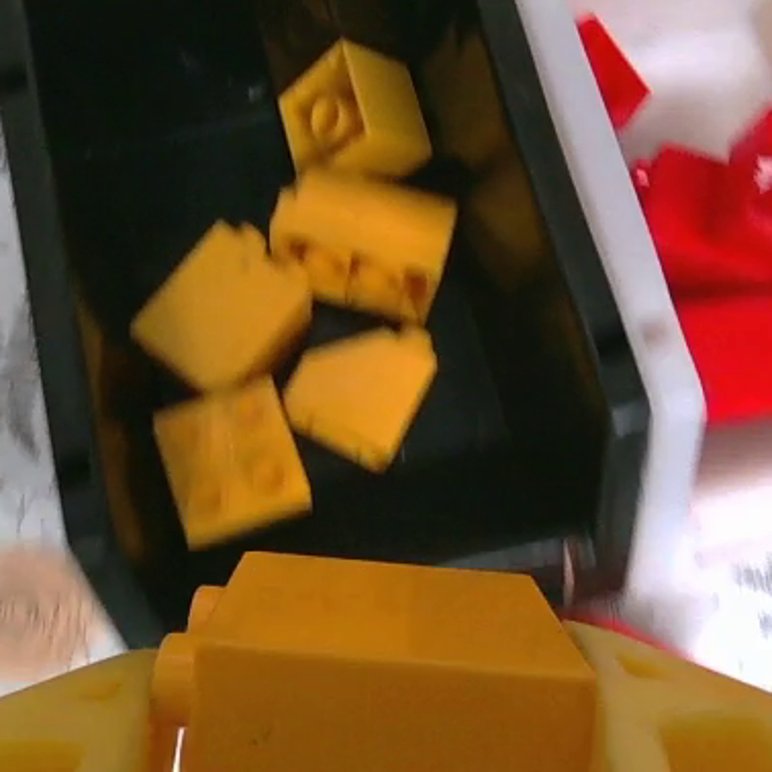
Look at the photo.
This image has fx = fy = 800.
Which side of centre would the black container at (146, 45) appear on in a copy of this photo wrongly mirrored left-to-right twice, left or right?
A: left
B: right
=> A
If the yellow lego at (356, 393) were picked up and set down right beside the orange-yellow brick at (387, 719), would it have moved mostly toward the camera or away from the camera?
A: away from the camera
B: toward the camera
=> B
